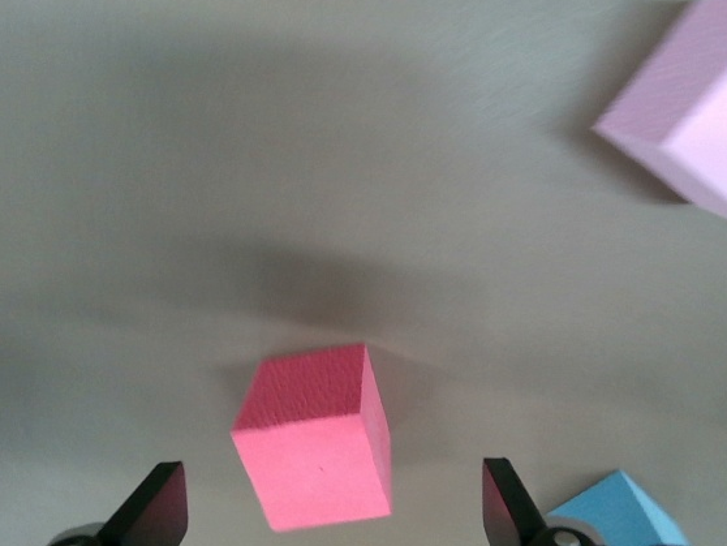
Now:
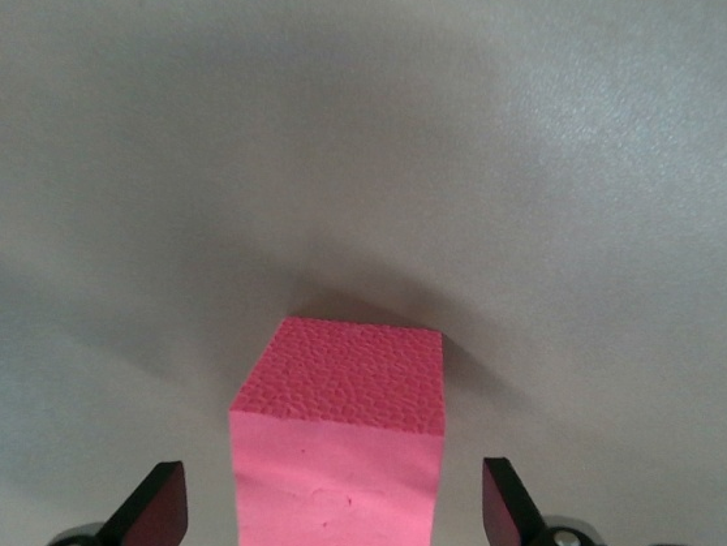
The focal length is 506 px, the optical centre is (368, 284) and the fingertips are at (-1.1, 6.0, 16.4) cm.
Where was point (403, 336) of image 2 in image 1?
[339, 354]
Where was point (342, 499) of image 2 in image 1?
[317, 470]
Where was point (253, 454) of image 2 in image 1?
[252, 455]
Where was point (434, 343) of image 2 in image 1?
[359, 354]
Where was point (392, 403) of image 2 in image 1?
[330, 401]
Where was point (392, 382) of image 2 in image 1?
[330, 388]
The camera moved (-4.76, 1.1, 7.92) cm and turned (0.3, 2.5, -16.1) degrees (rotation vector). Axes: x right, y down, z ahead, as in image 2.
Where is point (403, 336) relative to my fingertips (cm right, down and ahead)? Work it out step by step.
Same point in image 1: (339, 354)
Lens distortion: small
Corrected for the turn = (339, 354) rotated by (-0.3, -2.5, 16.1) degrees = (298, 343)
Parallax in x = 298 − 403 = -105 px
Pixels from centre = 298 − 368 = -70 px
Depth = (focal length × move right − pixels from centre × move ahead) ÷ parallax = (506 × (-4.76) − (-70) × 7.92) ÷ (-105) = (-2408.56 − (-554.4)) ÷ (-105) = -1854.16 ÷ (-105) = 17.7 cm
Right of the camera = (x − centre x) × depth ÷ focal length = (403 − 368) × 17.7 ÷ 506 = 1.2 cm
Down from the camera = (y − centre y) × depth ÷ focal length = (336 − 284) × 17.7 ÷ 506 = 1.8 cm
Offset = (right, down, depth) − fingertips = (1.2, 1.8, 17.7) − (-1.1, 6.0, 16.4) = (2.3, -4.2, 1.3) cm
Between the fingers? no
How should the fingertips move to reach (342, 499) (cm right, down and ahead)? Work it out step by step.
Same point in image 1: (317, 470)
Lens distortion: small
Corrected for the turn = (317, 470) rotated by (-0.3, -2.5, 16.1) degrees = (244, 450)
Parallax in x = 244 − 342 = -98 px
Pixels from centre = 244 − 368 = -124 px
Depth = (focal length × move right − pixels from centre × move ahead) ÷ parallax = (506 × (-4.76) − (-124) × 7.92) ÷ (-98) = (-2408.56 − (-982.08)) ÷ (-98) = -1426.48 ÷ (-98) = 14.6 cm
Right of the camera = (x − centre x) × depth ÷ focal length = (342 − 368) × 14.6 ÷ 506 = -0.8 cm
Down from the camera = (y − centre y) × depth ÷ focal length = (499 − 284) × 14.6 ÷ 506 = 6.2 cm
Offset = (right, down, depth) − fingertips = (-0.8, 6.2, 14.6) − (-1.1, 6.0, 16.4) = (0.3, 0.2, -1.8) cm
Between the fingers? yes
